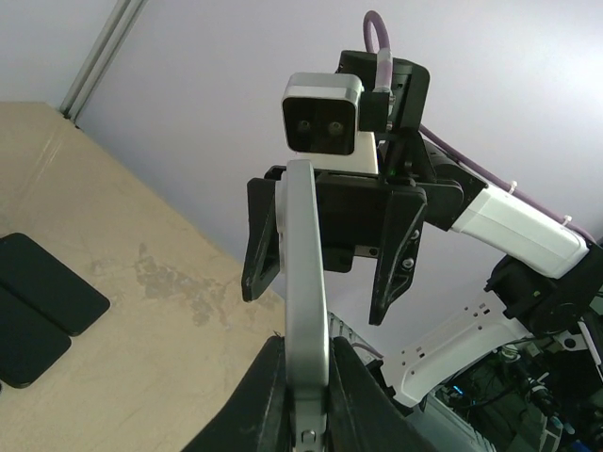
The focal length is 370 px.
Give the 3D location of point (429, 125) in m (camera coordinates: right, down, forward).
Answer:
(0.247, -0.199, 0.717)

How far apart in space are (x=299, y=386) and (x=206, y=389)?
47.9 centimetres

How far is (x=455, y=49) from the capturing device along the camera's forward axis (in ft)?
2.191

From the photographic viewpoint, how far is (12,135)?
1.930ft

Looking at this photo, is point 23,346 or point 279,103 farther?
point 279,103

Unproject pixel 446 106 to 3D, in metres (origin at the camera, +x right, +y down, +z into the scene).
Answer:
(0.275, -0.231, 0.702)

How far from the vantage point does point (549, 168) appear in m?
0.713

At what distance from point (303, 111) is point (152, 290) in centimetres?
44.9

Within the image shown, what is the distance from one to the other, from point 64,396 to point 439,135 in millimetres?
713

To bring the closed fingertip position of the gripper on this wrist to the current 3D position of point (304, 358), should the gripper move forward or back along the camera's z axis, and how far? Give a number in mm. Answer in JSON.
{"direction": "back", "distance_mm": 26}

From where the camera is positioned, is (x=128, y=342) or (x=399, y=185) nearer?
(x=399, y=185)

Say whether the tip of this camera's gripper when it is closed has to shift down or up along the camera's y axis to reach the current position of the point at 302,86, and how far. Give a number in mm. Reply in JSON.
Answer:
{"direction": "up", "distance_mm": 109}

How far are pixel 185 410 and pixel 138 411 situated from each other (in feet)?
0.197

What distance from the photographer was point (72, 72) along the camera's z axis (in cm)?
72.2

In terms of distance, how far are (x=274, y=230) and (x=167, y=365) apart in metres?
0.352

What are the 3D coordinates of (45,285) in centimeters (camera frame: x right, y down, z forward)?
(-30.3, 6.9, 43.0)

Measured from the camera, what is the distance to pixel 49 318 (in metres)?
0.408

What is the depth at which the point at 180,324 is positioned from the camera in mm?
542

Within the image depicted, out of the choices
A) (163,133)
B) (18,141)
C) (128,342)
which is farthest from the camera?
(163,133)

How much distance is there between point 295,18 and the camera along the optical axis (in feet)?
2.242

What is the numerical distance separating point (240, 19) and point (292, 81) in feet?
1.958

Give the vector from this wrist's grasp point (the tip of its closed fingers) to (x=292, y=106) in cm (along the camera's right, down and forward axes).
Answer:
(-0.7, -9.8, 10.1)

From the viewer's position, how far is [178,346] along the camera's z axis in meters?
0.510

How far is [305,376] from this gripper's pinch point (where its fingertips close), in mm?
27

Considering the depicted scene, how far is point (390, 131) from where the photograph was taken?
29.4 centimetres

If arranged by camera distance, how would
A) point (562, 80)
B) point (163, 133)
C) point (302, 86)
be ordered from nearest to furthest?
1. point (302, 86)
2. point (562, 80)
3. point (163, 133)

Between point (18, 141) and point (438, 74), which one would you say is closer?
point (18, 141)
